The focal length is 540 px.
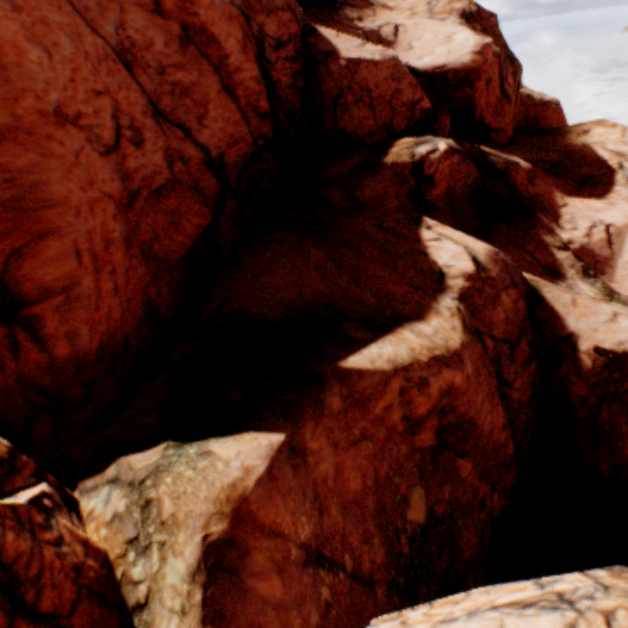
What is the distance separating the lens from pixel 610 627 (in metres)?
5.87

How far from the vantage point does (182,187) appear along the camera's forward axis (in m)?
17.8

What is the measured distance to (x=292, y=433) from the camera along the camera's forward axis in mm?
10113

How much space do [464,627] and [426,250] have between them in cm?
1241

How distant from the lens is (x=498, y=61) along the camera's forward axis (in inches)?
1119

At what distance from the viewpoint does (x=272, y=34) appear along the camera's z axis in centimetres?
2235

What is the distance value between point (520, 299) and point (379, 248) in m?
5.01

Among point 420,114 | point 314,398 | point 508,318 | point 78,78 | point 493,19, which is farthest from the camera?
point 493,19

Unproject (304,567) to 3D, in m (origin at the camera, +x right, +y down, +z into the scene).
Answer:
(-0.09, 3.91, 9.13)

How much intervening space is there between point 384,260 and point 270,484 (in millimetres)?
9284

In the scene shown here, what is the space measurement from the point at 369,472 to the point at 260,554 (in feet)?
11.6

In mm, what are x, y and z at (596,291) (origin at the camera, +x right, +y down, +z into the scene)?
(10557, -903, 19508)

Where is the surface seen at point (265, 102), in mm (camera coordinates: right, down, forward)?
(-1968, -8887, 21953)

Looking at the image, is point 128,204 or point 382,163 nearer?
point 128,204

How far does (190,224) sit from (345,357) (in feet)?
25.6

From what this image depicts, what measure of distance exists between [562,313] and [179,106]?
14.9 meters

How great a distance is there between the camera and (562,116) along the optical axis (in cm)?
3795

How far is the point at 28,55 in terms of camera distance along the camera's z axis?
12.9m

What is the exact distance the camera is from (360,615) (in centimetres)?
975

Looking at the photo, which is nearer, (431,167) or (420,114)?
(431,167)

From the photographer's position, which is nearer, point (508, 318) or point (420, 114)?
point (508, 318)

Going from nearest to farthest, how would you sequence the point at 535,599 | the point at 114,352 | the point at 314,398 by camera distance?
the point at 535,599
the point at 314,398
the point at 114,352

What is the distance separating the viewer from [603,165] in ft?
83.2
